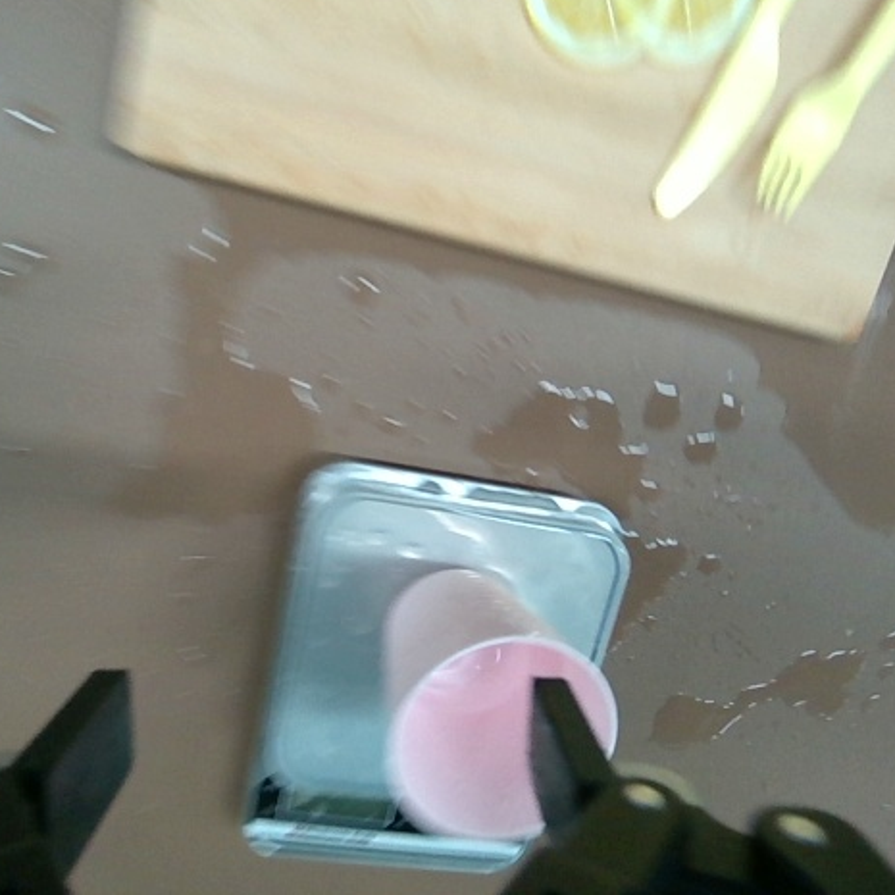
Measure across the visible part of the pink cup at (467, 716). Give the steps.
True size ~ 7.5 cm
Edges: (397, 797), (546, 626)
Apparent size = sqrt((546 - 397)**2 + (797 - 626)**2) = 227 px
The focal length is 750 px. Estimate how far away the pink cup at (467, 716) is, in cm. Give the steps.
Distance = focal length * true size / apparent size = 750 * 7.5 / 227 = 24.8 cm
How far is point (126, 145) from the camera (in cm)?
28.7
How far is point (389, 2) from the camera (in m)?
0.284
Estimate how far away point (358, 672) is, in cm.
32.6
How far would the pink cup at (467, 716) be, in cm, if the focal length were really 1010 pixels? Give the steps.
Distance = focal length * true size / apparent size = 1010 * 7.5 / 227 = 33.4 cm
